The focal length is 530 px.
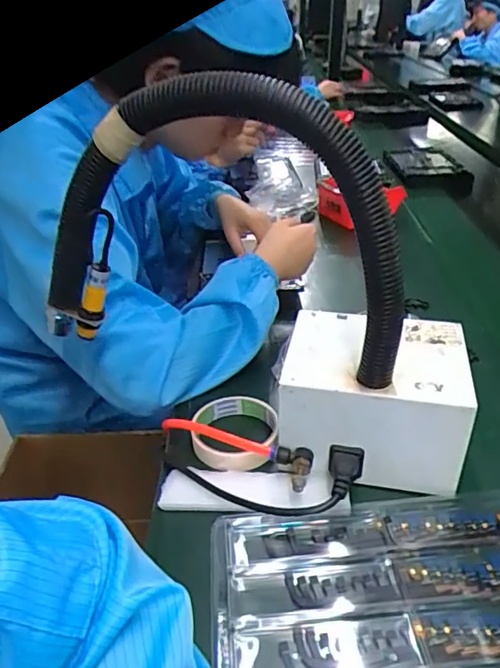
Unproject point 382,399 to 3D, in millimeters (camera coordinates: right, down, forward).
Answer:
(106, 52, 423)

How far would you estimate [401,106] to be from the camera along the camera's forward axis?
2160 mm

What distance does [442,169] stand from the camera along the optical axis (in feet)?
4.265

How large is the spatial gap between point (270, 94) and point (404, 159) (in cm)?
114.5

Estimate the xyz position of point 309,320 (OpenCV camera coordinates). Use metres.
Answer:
(0.059, -0.013, 0.528)

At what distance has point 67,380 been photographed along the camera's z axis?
76.4 cm

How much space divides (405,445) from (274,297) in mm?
258

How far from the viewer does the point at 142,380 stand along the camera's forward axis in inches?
21.41

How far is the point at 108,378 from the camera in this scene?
0.573 meters

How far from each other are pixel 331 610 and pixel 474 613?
99 mm

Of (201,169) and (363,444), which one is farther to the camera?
(201,169)

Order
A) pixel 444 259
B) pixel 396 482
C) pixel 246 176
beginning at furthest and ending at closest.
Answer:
pixel 246 176 > pixel 444 259 > pixel 396 482

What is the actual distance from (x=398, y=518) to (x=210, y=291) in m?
0.321

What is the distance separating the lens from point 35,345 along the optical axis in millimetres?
699

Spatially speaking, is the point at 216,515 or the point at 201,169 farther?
the point at 201,169

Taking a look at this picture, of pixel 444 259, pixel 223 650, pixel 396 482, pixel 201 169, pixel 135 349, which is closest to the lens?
pixel 223 650

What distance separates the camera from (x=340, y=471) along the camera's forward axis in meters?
0.441

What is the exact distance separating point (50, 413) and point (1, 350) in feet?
0.402

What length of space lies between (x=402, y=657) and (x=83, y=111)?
0.605 metres

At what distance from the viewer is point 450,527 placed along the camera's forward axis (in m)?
0.433

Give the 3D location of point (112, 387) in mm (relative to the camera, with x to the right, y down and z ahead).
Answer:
(-151, 59, 580)

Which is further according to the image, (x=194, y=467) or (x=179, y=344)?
(x=179, y=344)

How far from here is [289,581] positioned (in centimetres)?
40.1
